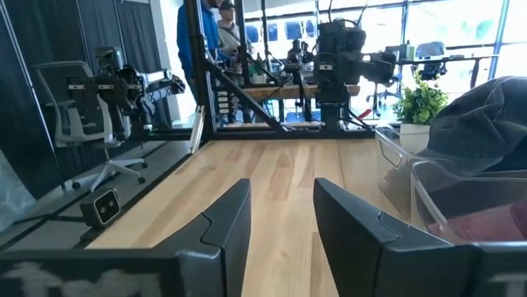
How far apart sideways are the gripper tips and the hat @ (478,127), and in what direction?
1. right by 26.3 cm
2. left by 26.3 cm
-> 1
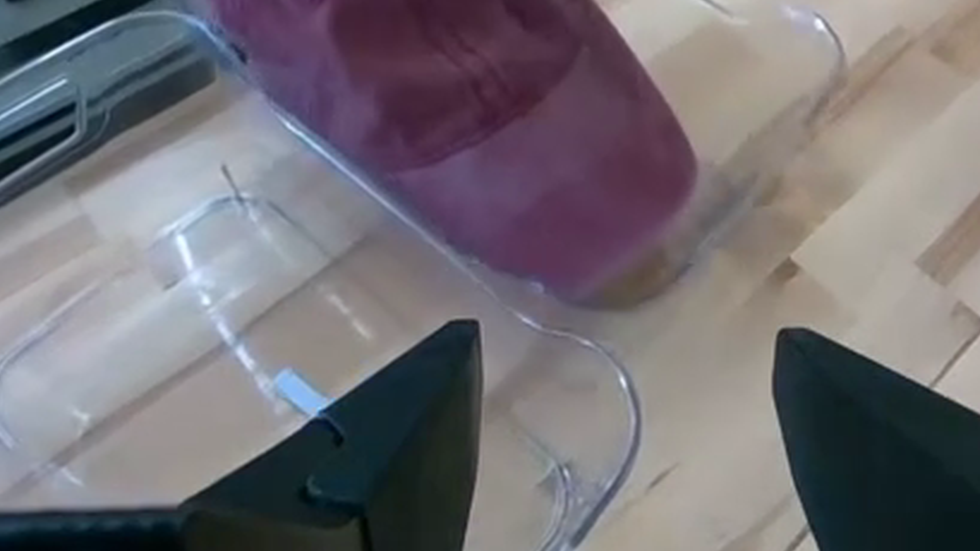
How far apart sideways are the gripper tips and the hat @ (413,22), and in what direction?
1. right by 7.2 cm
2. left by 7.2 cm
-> 2
